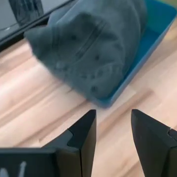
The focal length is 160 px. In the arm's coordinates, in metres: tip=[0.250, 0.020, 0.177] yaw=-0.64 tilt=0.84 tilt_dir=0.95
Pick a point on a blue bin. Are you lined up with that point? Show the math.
Blue bin: pixel (158, 24)
Where the gripper would land if lowered straight down: (108, 153)
Gap right in the picture ≈ 0.121 m
Gap up in the picture ≈ 0.273 m
Picture right, in the arm's axes = (cos(yaw), sin(yaw)) = (cos(-0.64), sin(-0.64)) = (0.802, -0.597)
Picture up, in the arm's axes = (-sin(yaw), cos(yaw)) = (0.597, 0.802)
Move = gap right × picture right + gap up × picture up = 0.121 × (0.802, -0.597) + 0.273 × (0.597, 0.802) = (0.260, 0.147) m
Goal = tip + move = (0.250, 0.020) + (0.260, 0.147) = (0.510, 0.167) m
Distance to move = √(0.260² + 0.147²) = 0.299 m
Lined up (within 0.02 m)? 0.299 ≥ 0.02, so no
